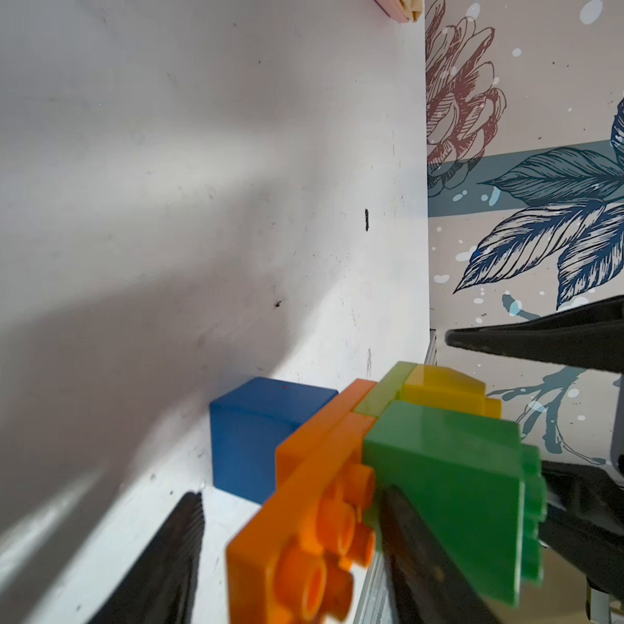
Q1. how far forward along the tool axis is the small blue brick located at (257, 414) relative to the finger tips
Use centimetres.
A1. 2.9

Q2. Measured only along the gripper's pointing direction, how far away from the fingertips is the orange brick located at (306, 438) (centimetres)?
A2. 0.9

Q3. Report the depth value at the green brick located at (458, 462). Use centimetres.
A3. 8.3

Q4. In the wrist camera's image, what's the vertical gap between the orange brick located at (306, 438) and the gripper's pointing direction (centimetres)? Use signs: + is down.
A4. -1.3

Q5. How far left or right should I steer the arm to line up with the small blue brick located at (257, 414) (centimetres)? Count right as positive.
A5. -1.1

Q6. how much to move the arm left or right and up or down so it lines up with the green brick located at (458, 462)
Use centimetres. Positive means right and down.
A6. [4.0, -1.9]

Q7. What's the horizontal offset of the orange brick located at (306, 438) from the tool tip in this view (centimetres)? Use signs: + is right.
A7. 0.5

